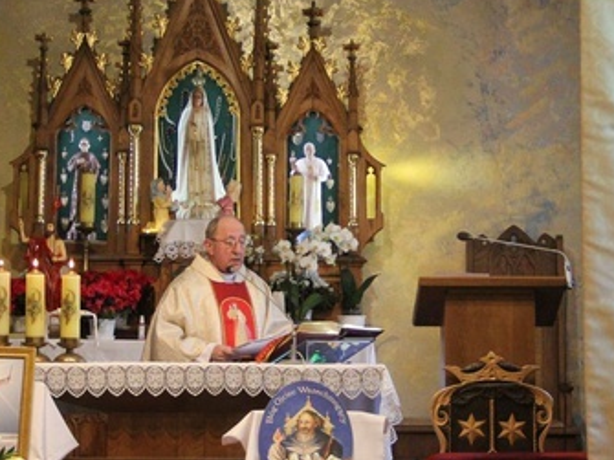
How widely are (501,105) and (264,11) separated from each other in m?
1.82

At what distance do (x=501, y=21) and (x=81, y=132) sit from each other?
3102 millimetres

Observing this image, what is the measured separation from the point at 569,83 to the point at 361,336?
161 inches

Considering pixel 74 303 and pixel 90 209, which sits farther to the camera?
pixel 90 209

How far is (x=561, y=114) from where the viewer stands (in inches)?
454

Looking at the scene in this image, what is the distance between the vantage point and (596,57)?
4.32m

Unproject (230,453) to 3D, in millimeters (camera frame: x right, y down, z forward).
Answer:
(-393, 1143, 8233)

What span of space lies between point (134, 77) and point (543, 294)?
4.48 m

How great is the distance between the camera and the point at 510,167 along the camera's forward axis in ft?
37.7

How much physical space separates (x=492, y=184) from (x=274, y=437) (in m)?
4.61

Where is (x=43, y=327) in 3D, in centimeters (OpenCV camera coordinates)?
(-133, 49, 817)

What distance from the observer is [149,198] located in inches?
434

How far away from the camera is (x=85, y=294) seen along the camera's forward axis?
9.94 meters

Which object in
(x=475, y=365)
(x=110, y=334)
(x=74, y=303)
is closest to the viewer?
(x=475, y=365)

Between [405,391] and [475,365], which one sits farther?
[405,391]

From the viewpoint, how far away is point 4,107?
1146cm

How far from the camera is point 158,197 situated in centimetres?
1094

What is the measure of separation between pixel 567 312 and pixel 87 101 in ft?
12.0

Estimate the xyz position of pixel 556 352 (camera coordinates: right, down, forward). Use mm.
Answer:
(1729, 852, 11125)

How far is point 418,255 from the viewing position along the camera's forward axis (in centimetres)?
1140

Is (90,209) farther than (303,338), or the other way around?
(90,209)

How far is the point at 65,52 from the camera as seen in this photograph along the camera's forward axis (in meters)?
11.5

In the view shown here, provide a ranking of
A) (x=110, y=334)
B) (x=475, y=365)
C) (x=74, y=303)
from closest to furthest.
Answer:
(x=475, y=365), (x=74, y=303), (x=110, y=334)
